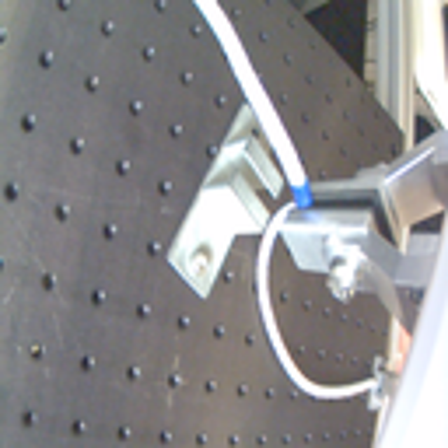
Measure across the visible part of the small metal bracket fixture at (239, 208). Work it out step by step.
True span ≈ 3.7 cm
Edge pixels: (200, 189), (265, 222)
Apparent span = √((265 − 200)² + (222 − 189)²) = 73 px
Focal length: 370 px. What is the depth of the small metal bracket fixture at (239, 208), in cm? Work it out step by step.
Depth = focal length × true span / apparent span = 370 × 3.7 / 73 = 18.8 cm
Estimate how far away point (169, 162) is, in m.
0.187
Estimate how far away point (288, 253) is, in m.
0.237
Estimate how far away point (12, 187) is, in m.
0.140
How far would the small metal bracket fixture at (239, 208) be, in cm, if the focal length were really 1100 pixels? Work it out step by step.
Depth = focal length × true span / apparent span = 1100 × 3.7 / 73 = 55.8 cm
